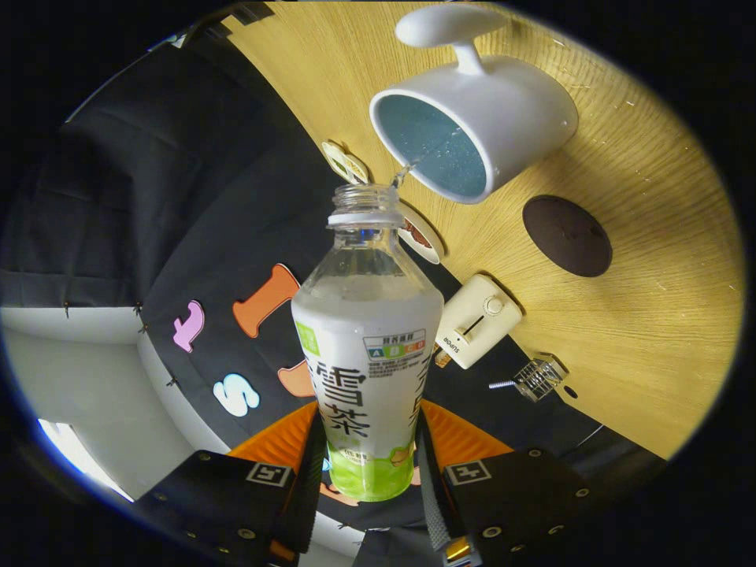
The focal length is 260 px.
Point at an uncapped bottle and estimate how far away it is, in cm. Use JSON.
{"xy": [366, 346], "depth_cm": 8.3}
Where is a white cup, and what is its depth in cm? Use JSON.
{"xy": [483, 118], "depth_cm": 5.7}
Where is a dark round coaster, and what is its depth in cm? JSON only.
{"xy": [568, 235], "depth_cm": 16.9}
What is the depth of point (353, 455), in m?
0.10
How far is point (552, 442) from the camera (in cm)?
57.5
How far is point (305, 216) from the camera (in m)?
0.79
